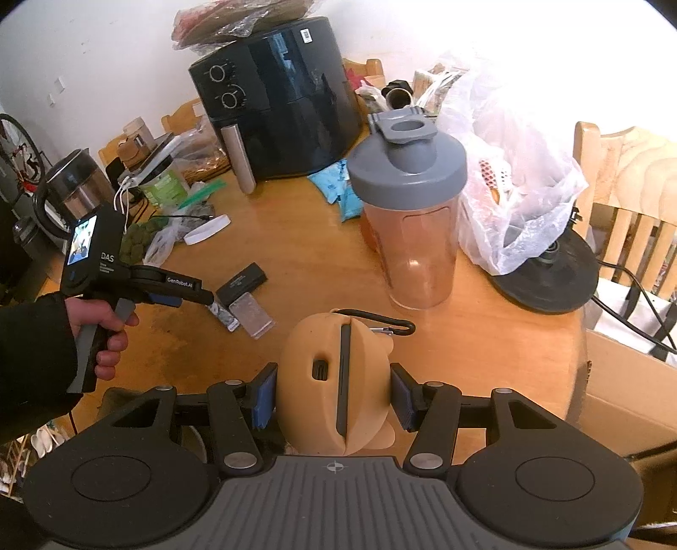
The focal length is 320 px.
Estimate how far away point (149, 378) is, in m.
0.37
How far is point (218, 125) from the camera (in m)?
0.51
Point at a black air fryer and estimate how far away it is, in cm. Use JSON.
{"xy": [278, 86], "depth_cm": 43.1}
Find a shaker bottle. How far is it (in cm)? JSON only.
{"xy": [407, 172], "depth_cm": 19.2}
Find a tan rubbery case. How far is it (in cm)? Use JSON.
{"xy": [306, 402], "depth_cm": 10.8}
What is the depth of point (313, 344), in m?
0.12
